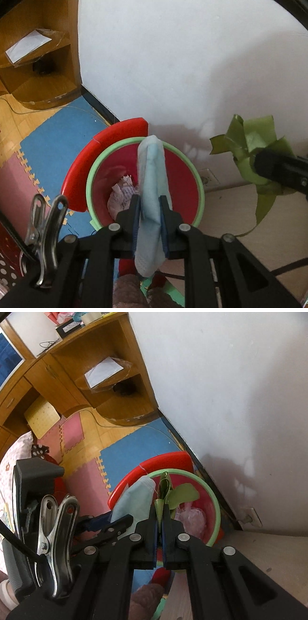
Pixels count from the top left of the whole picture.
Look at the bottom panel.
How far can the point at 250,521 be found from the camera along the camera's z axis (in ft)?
1.41

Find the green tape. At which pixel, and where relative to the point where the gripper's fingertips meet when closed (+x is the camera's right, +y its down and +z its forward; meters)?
(179, 494), offset (0.017, -0.013, 0.005)

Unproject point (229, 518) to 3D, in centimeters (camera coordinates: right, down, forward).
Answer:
(38.2, 26.5, 64.6)

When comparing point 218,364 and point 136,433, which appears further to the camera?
point 136,433

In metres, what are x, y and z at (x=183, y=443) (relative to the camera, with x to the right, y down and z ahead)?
(0.166, -0.129, 0.809)

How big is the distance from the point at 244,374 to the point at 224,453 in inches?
10.80

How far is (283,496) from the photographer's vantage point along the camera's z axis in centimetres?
21.6

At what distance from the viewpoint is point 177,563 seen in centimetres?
6.3

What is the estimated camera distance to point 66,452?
120.4 cm

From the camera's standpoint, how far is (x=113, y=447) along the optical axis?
1.09m

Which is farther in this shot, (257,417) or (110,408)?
(110,408)

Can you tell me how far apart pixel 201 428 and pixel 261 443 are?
270 mm

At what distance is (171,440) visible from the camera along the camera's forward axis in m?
1.00

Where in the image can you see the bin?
(216, 501)

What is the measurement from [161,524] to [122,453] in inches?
39.52

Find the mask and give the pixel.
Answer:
(137, 499)

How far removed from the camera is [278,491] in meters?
0.23

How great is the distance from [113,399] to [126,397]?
13.2 cm

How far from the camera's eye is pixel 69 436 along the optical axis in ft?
4.15

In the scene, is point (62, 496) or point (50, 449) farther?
point (50, 449)
